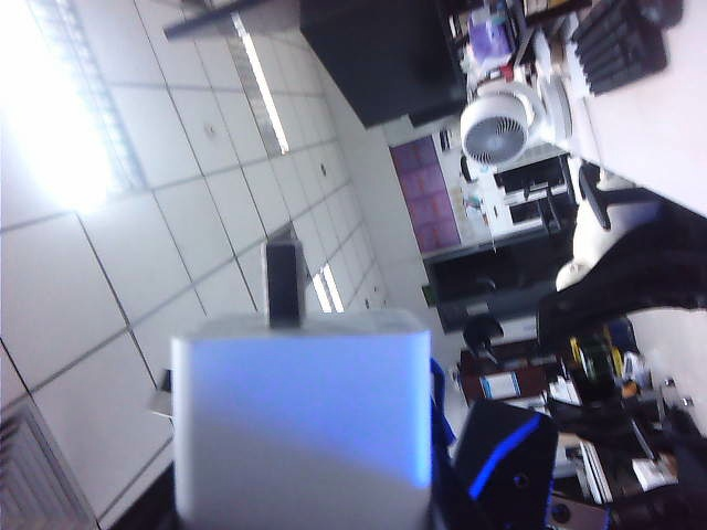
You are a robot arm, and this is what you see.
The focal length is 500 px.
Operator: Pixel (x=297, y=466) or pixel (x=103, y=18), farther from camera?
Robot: Pixel (x=103, y=18) is the more distant one.
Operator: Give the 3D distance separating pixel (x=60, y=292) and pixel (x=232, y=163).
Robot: About 1.98 metres apart.
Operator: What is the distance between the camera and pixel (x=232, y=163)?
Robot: Approximately 4.01 metres.
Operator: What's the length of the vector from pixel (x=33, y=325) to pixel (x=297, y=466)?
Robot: Best guess: 2.49 metres.
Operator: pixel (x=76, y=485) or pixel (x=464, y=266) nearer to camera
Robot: The nearer one is pixel (x=76, y=485).
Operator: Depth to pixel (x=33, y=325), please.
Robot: The depth is 2.15 metres.
